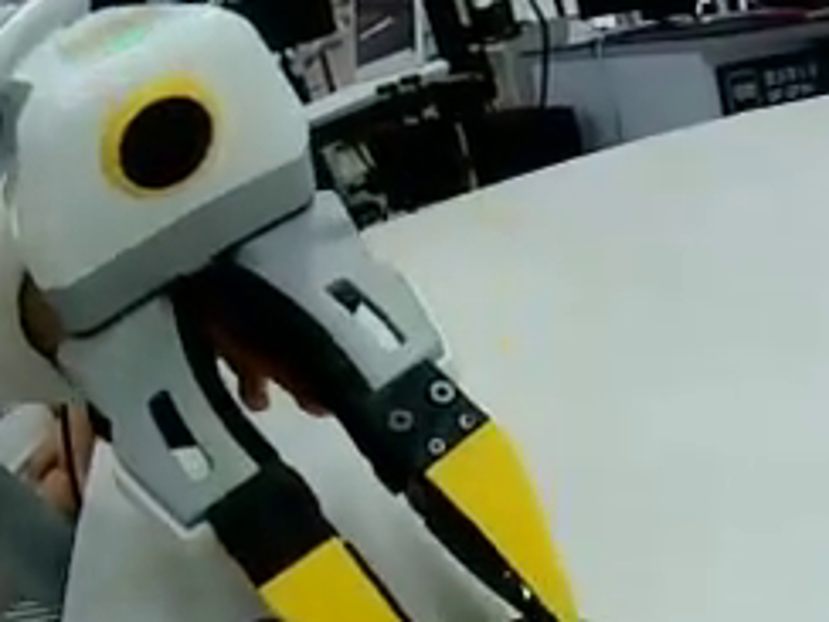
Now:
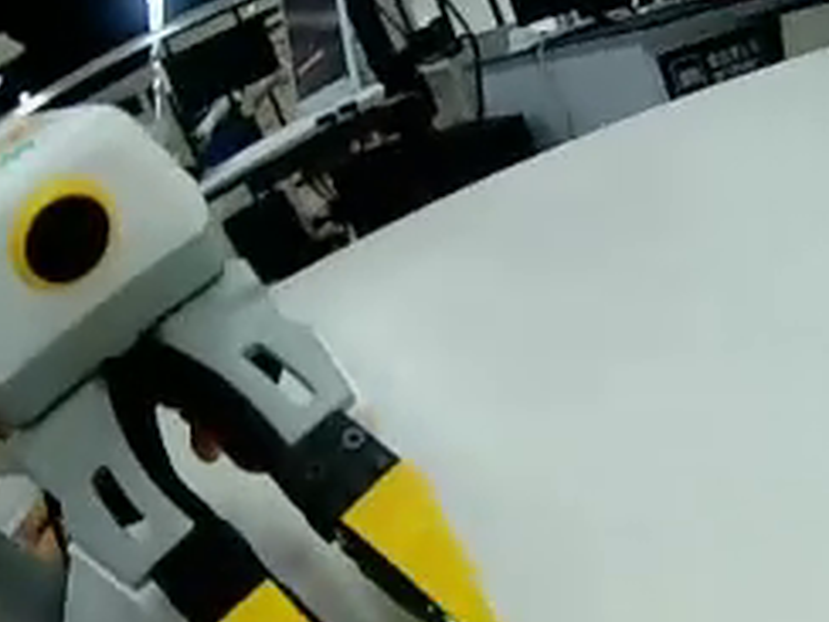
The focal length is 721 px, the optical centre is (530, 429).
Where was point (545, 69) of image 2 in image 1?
[602, 65]
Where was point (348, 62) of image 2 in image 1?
[416, 33]
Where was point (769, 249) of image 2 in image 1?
out of view
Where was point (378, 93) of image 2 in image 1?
[442, 68]
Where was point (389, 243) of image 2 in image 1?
[453, 215]
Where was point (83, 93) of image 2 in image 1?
hidden
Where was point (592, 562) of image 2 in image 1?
[646, 580]
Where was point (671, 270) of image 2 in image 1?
[734, 286]
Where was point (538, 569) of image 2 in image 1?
[589, 580]
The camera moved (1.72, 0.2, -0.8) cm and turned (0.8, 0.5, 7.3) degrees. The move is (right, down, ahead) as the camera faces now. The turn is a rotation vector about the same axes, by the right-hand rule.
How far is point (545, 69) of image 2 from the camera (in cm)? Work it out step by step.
Match in image 1: (602, 65)
Lens distortion: too large to triangulate
Depth ≈ 228.6 cm
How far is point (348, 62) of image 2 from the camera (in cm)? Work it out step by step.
Match in image 1: (416, 33)
Lens distortion: too large to triangulate
Depth ≈ 61.8 cm
